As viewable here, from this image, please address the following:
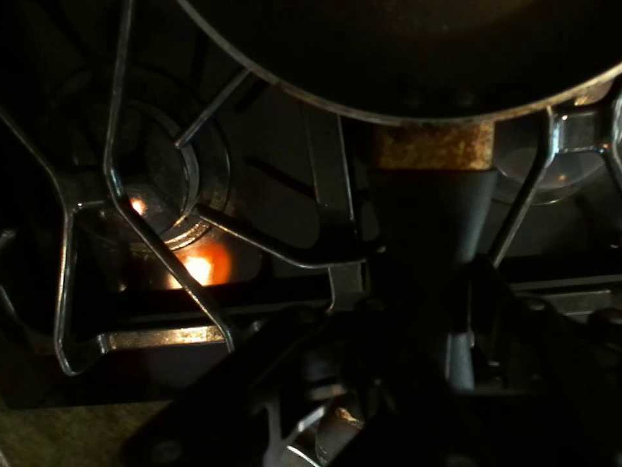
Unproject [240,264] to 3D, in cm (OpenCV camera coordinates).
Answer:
(-4.8, 2.1, 32.8)

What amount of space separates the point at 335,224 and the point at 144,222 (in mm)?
98

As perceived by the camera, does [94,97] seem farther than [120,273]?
No

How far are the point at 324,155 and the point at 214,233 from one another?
111mm

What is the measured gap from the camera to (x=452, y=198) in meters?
0.150

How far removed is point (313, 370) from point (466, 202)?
74 mm

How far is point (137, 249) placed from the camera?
0.305m

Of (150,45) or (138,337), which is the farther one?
(138,337)

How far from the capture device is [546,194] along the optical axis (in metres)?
0.252

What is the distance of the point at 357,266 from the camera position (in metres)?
0.266

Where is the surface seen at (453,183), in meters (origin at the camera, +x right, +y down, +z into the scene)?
(0.046, -0.016, 0.150)

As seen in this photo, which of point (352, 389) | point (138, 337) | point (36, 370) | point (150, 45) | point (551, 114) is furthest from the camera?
point (36, 370)

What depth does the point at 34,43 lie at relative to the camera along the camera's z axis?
0.275 m

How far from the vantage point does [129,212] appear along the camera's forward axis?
9.49 inches

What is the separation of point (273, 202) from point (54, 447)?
285mm

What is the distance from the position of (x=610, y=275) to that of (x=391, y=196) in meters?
0.189

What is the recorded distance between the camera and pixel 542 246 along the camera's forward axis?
11.61 inches

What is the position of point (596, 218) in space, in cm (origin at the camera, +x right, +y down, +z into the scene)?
(17.6, -0.9, 28.3)

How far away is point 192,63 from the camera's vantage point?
265 mm

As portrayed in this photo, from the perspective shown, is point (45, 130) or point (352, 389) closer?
point (352, 389)

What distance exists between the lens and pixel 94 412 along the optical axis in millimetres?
378

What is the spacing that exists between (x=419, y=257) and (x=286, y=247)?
9.8cm

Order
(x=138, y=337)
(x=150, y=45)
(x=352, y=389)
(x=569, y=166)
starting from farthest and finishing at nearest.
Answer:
(x=138, y=337)
(x=150, y=45)
(x=569, y=166)
(x=352, y=389)
